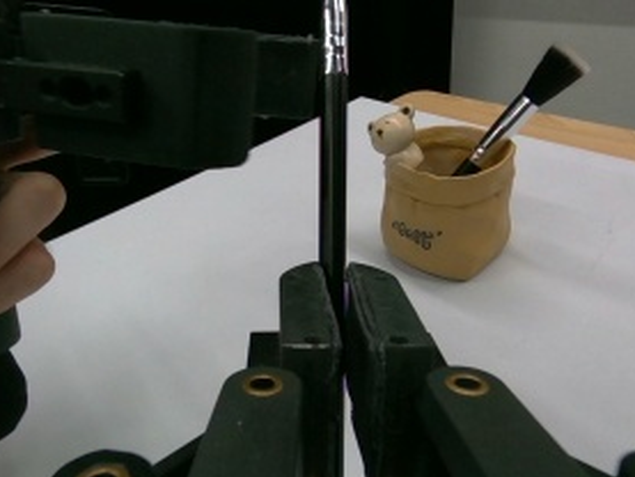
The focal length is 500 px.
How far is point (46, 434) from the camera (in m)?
0.288
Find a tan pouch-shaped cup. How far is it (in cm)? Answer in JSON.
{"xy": [448, 216], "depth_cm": 29.6}
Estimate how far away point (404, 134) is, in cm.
29.7
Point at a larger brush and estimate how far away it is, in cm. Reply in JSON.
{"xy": [528, 104], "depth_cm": 28.3}
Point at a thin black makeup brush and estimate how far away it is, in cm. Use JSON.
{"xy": [333, 173], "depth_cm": 8.8}
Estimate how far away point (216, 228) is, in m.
0.440
